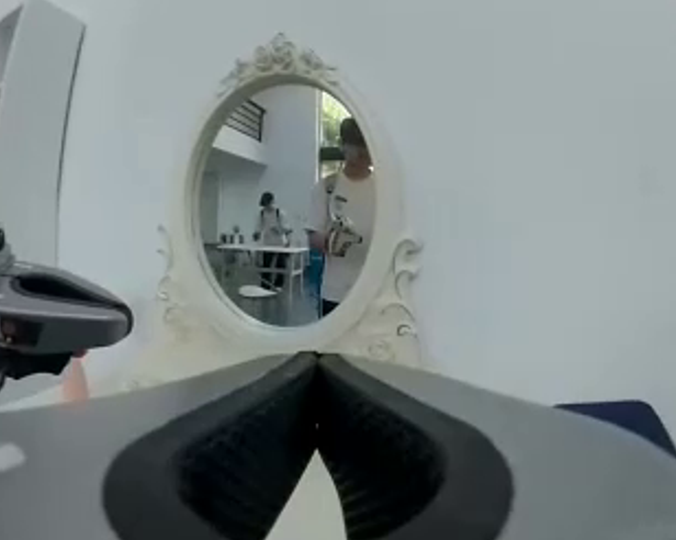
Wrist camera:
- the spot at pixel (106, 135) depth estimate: 810 mm
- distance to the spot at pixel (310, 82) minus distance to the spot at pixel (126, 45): -122 mm
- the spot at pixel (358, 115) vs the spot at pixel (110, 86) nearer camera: The spot at pixel (358, 115)
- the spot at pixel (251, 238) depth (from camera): 761 mm
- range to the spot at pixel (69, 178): 874 mm
